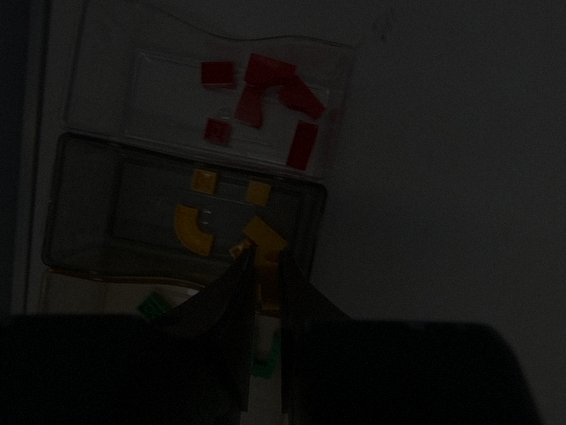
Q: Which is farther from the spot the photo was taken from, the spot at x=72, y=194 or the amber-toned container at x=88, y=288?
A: The amber-toned container at x=88, y=288
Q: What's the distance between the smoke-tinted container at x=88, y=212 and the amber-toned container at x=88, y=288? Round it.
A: 6 cm
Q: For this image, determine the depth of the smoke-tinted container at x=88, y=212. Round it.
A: 24 cm
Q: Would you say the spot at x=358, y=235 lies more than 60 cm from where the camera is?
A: Nope
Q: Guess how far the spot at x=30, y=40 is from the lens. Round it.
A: 26 cm
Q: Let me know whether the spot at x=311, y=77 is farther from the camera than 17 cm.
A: Yep
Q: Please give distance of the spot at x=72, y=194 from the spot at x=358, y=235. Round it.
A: 20 cm
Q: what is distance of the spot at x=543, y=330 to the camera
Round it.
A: 28 cm
